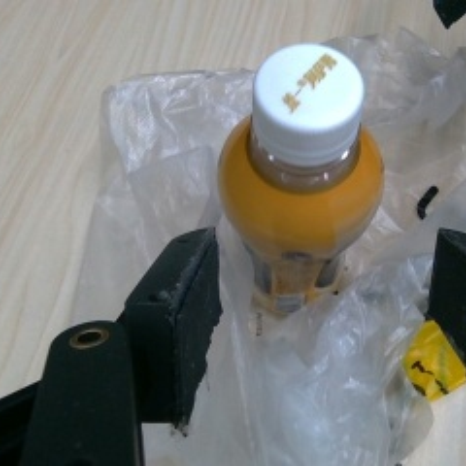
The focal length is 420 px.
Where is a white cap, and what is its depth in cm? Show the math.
Pixel: (307, 90)
Opposite edges: (307, 45), (307, 166)
Apparent size = 166 - 45 = 121 px
Physical size ≈ 3.2 cm
Depth = focal length × physical size / apparent size = 420 × 3.2 / 121 = 11.1 cm
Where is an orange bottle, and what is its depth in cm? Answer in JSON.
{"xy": [301, 164], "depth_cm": 11.9}
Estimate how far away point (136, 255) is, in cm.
26.0
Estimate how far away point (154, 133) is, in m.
0.238
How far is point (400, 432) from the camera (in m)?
0.216
